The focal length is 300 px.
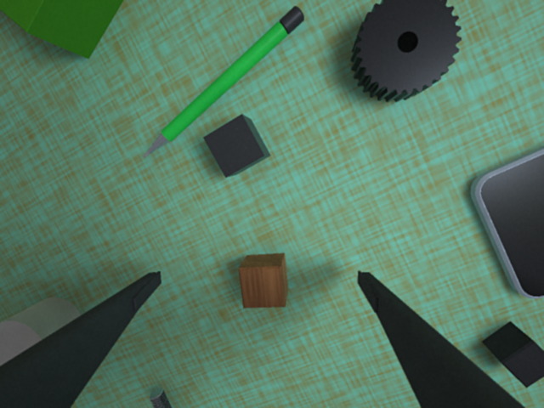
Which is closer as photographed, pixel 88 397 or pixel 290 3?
pixel 290 3

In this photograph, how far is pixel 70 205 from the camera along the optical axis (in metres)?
0.201

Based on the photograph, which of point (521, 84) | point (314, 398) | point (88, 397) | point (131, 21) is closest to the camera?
point (521, 84)

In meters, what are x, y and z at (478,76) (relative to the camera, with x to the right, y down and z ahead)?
(0.109, -0.067, 0.156)

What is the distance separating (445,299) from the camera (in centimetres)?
17.7

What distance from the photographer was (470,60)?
155 mm

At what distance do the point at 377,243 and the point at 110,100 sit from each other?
0.612 ft

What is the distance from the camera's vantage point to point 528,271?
0.160 meters

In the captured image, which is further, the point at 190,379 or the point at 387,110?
the point at 190,379

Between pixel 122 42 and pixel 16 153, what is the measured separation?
0.349 feet

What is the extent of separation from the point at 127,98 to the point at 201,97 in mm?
52

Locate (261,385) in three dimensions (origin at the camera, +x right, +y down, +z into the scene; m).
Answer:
(-0.007, 0.124, 0.203)

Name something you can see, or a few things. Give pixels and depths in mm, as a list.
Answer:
- cap (34, 325): 185 mm
- gear (414, 33): 137 mm
- pen (229, 77): 165 mm
- cube (263, 280): 164 mm
- block (236, 145): 154 mm

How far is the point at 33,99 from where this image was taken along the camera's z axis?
192 mm

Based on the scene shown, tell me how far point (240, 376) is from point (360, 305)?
0.097 m

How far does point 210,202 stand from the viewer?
0.613 ft

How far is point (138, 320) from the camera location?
20.8 centimetres

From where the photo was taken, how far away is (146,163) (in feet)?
0.619
